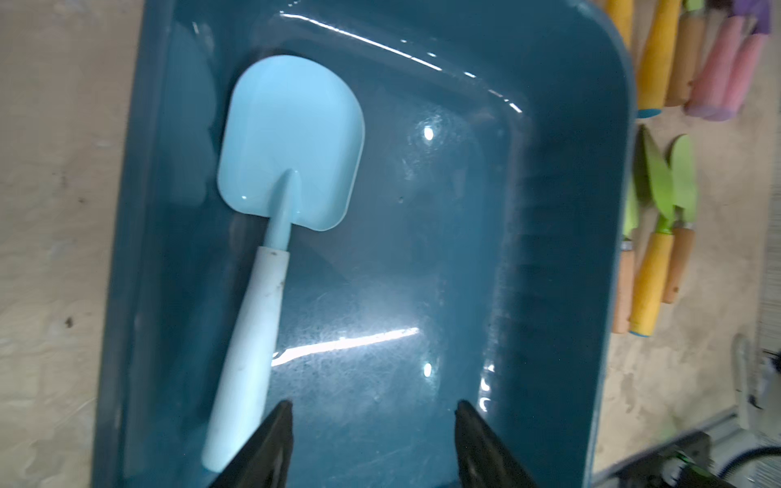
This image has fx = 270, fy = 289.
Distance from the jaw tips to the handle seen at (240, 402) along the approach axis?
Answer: 0.8 inches.
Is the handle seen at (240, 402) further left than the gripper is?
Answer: Yes.
